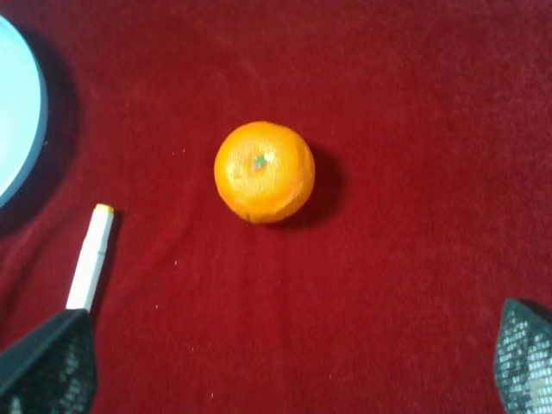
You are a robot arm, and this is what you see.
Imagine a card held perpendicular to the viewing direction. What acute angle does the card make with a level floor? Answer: 14 degrees
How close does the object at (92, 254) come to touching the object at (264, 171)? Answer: 9.3 cm
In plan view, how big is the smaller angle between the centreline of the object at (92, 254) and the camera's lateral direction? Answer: 79 degrees
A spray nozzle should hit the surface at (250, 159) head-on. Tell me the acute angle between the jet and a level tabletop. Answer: 86 degrees
